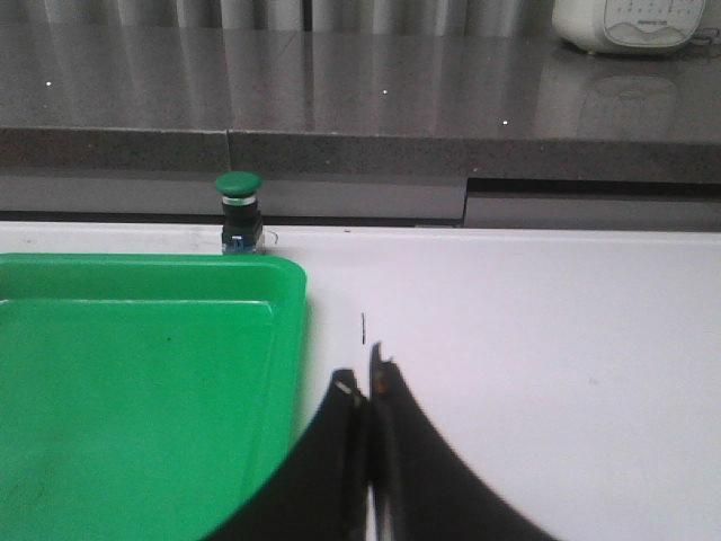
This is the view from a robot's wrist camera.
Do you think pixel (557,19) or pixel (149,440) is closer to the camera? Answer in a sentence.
Pixel (149,440) is closer to the camera.
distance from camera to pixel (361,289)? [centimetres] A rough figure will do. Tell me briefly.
Around 45 centimetres.
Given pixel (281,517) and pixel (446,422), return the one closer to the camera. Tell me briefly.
Pixel (281,517), it seems.
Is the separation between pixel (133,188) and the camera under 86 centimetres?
yep
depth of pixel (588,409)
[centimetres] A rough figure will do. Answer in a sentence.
I'd say 34 centimetres.
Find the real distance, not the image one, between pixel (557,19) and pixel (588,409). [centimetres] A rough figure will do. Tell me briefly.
Estimated: 79 centimetres.
